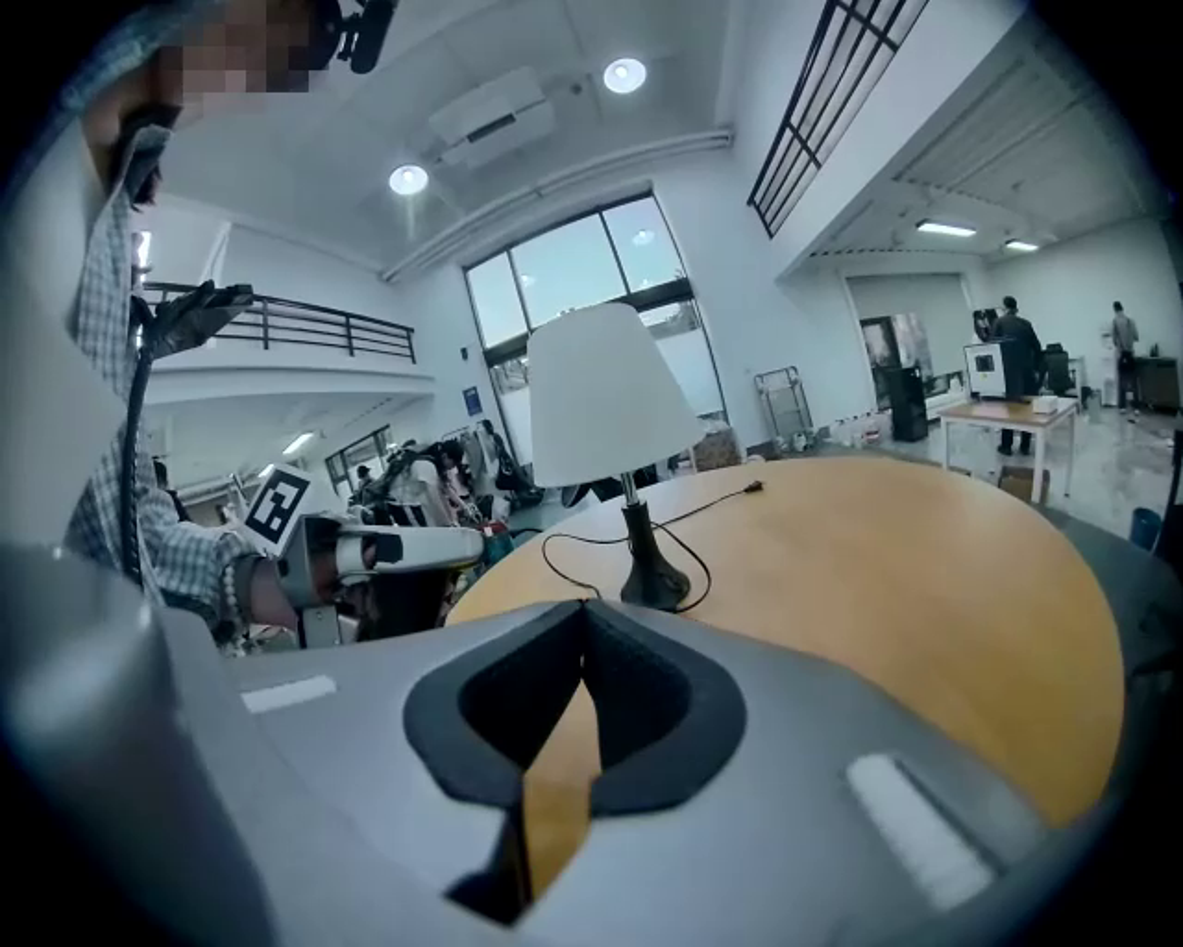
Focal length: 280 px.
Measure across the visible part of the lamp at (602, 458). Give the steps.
True size ~ 14.3 cm
Endpoints: (535, 462), (677, 454)
Size in pixels = sqrt((677 - 535)**2 + (462 - 454)**2) = 142 px
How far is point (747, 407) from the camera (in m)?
3.348
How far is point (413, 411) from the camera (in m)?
4.314
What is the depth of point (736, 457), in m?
3.349
